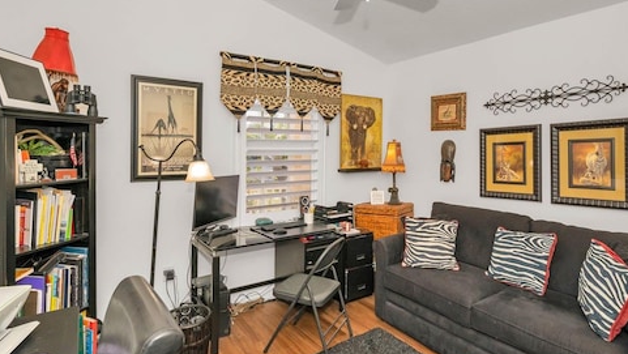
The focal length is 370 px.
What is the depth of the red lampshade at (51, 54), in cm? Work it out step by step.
Edges: (54, 27), (54, 72)
True span ~ 28.8 cm
Span in pixels = 72 - 27 = 45 px
Depth = focal length * true span / span in pixels = 370 * 28.8 / 45 = 236.8 cm
